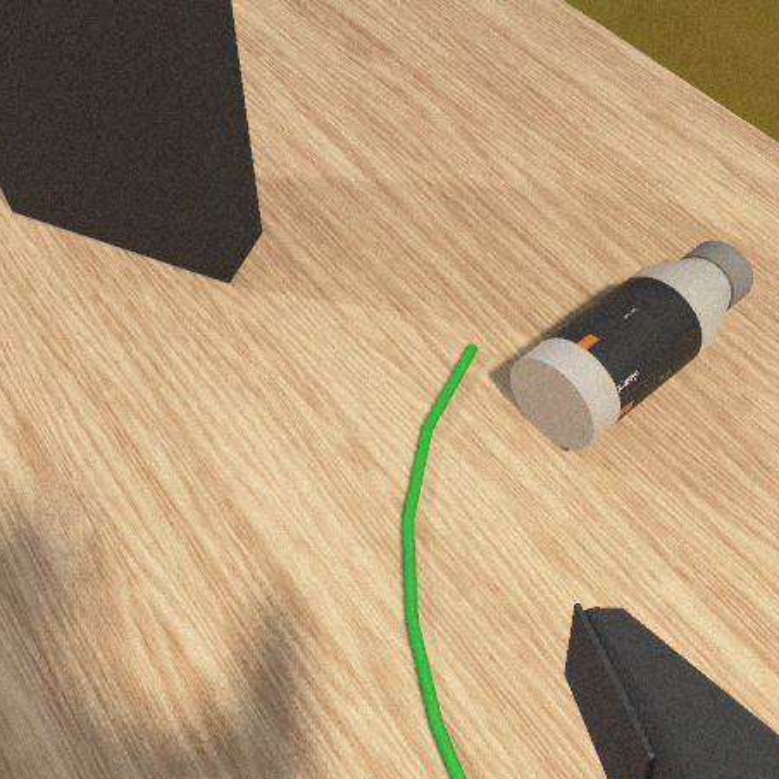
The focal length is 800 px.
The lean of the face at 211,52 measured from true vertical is 0°.
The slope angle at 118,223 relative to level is 90°.
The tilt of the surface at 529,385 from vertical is 0°.
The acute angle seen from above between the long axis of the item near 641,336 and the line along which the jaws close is 39°.
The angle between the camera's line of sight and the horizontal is 57°.
